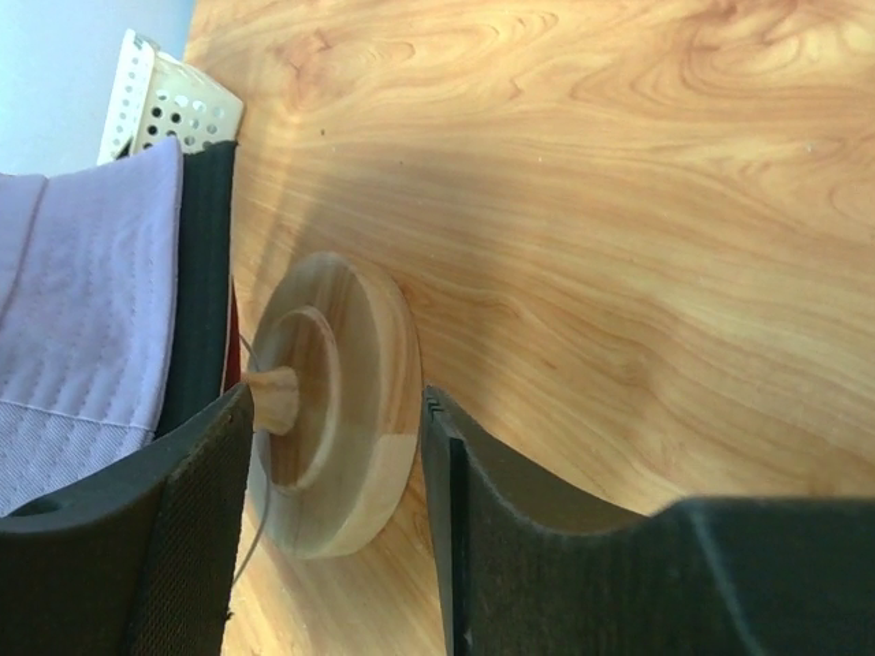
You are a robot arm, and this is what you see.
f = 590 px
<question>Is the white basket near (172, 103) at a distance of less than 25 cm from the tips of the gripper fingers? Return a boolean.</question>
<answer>False</answer>
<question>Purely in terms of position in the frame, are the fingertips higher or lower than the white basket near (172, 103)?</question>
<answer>Lower</answer>
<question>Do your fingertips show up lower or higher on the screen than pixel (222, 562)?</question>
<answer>Higher</answer>
